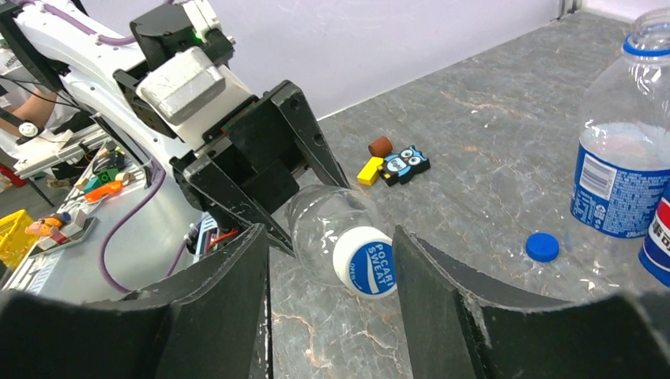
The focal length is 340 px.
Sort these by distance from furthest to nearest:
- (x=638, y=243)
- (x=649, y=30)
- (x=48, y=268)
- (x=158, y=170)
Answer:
(x=158, y=170) → (x=48, y=268) → (x=638, y=243) → (x=649, y=30)

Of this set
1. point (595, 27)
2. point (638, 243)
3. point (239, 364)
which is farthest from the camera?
point (595, 27)

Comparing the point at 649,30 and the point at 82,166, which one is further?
the point at 82,166

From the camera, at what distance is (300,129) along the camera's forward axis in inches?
9.75

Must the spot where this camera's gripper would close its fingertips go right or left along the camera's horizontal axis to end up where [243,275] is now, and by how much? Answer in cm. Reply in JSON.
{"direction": "left", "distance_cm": 2.8}

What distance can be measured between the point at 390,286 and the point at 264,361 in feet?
0.94

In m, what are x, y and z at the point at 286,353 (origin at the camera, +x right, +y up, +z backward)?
(-0.052, -0.181, -0.378)

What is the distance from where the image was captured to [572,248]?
13.27 inches

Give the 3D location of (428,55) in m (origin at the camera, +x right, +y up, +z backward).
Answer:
(0.215, 0.305, -0.769)

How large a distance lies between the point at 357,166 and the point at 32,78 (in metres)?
0.63

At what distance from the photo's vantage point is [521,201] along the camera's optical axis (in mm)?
411

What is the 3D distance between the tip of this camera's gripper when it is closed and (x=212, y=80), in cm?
11.3

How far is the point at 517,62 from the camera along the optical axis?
62.6 cm

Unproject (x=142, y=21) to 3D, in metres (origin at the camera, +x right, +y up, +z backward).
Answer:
(-0.143, 0.127, -0.254)

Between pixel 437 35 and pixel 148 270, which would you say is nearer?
pixel 148 270

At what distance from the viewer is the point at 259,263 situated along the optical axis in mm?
136

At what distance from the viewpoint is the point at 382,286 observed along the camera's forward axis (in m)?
0.16

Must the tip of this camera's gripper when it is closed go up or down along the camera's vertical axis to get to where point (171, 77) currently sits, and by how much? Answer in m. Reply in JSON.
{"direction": "up", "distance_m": 0.080}

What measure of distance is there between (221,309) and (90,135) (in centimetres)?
136.4

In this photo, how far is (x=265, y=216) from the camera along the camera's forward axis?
25.4cm

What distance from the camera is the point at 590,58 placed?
56.2 centimetres

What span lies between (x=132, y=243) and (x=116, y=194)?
0.24m

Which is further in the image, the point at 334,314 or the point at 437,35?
the point at 437,35

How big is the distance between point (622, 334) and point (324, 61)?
76.3 cm

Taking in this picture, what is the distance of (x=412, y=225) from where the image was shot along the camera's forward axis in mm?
445

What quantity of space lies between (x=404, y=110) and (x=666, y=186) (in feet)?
1.48

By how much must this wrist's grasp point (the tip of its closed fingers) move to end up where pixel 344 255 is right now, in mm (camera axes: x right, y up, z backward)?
(7, -13, -6)
